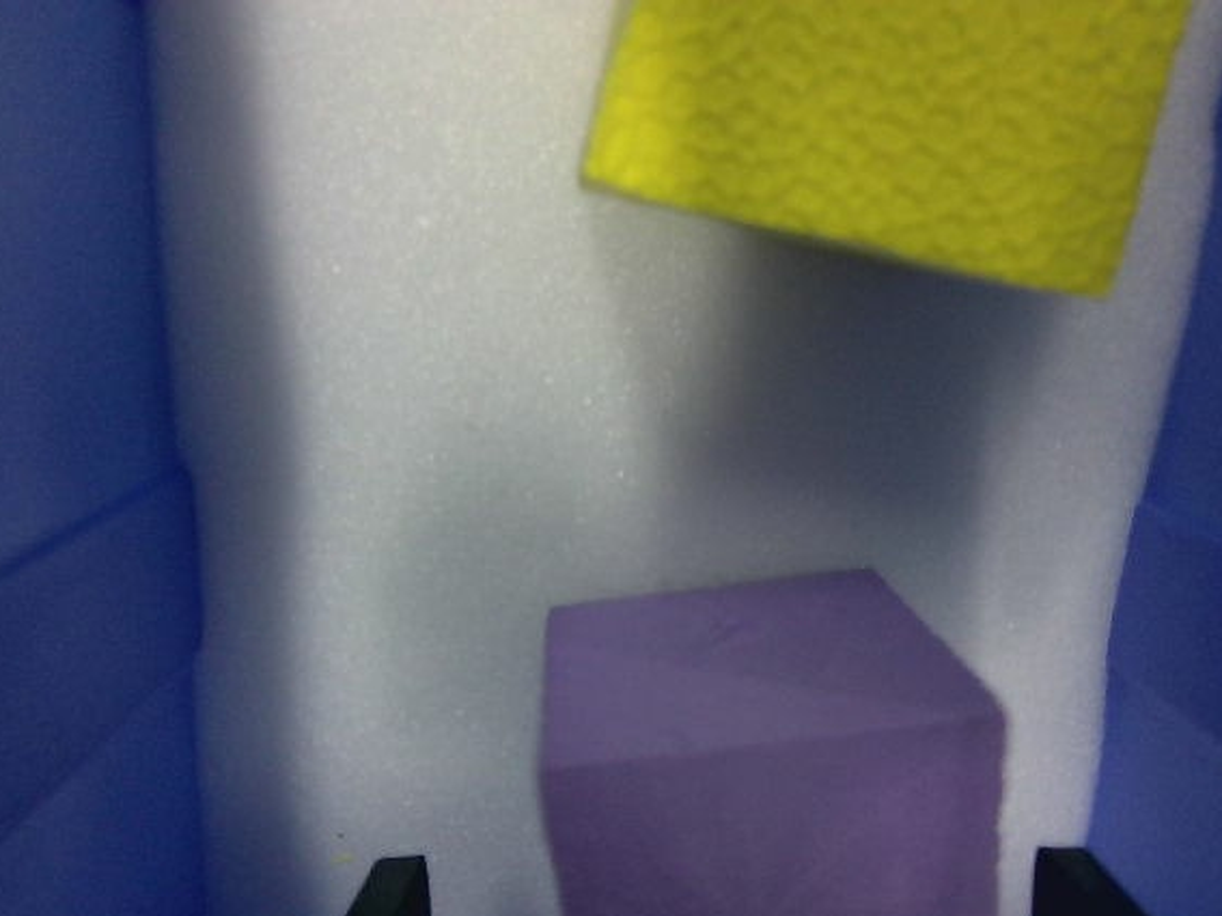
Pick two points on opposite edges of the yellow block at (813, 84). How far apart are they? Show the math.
Physical size ≈ 5.7 cm
Edges: (617, 45), (1147, 151)
Apparent size = √((1147 − 617)² + (151 − 45)²) = 540 px
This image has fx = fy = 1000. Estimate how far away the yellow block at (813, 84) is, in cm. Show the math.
Depth = focal length × physical size / apparent size = 1000 × 5.7 / 540 = 10.6 cm
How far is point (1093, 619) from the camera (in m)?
0.19
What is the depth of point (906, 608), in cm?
16.9
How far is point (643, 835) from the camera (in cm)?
12.8
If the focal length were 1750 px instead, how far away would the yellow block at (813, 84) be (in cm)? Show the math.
Depth = focal length × physical size / apparent size = 1750 × 5.7 / 540 = 18.5 cm
